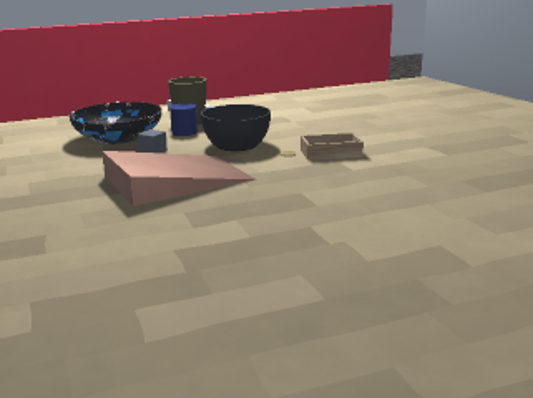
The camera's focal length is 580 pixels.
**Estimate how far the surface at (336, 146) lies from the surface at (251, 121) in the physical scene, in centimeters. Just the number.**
12.7

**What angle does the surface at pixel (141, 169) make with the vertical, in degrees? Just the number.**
77

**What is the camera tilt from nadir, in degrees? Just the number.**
68

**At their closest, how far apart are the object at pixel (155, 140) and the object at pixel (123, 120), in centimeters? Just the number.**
1.5

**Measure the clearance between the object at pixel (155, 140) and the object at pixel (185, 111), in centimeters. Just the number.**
7.3

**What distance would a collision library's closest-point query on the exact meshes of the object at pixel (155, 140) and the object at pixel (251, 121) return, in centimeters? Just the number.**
5.6

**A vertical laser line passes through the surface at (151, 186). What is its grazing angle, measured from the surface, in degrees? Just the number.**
1

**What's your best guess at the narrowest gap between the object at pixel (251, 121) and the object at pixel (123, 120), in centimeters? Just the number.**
7.7

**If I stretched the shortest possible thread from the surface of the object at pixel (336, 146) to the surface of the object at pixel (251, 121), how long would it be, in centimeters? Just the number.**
5.1

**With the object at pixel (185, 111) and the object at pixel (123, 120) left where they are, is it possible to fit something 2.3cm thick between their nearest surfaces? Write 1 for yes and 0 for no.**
0

